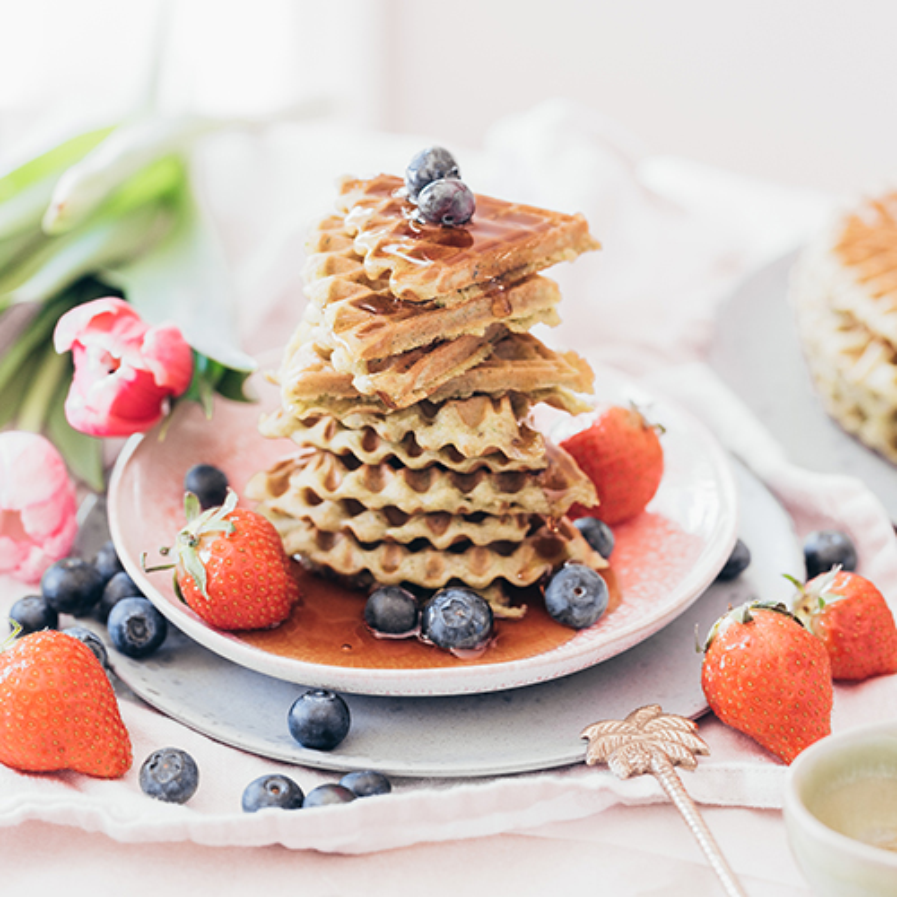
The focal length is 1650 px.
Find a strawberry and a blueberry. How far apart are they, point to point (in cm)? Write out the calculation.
Strawberry: pixel (768, 679), depth ~ 40.0 cm
Blueberry: pixel (456, 619), depth ~ 42.4 cm
Gap in the image plane ~ 7.6 cm
Depth gap = 42.4 - 40.0 = 2.4 cm
Distance = sqrt(gap in the image plane**2 + depth gap**2) = sqrt(7.6**2 + 2.4**2) = 8.0 cm
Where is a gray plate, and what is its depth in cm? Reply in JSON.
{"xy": [470, 718], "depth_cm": 41.7}
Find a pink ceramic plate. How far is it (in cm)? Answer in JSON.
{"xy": [641, 548], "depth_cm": 47.5}
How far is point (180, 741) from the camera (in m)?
0.413
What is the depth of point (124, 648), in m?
0.434
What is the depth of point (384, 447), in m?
0.444
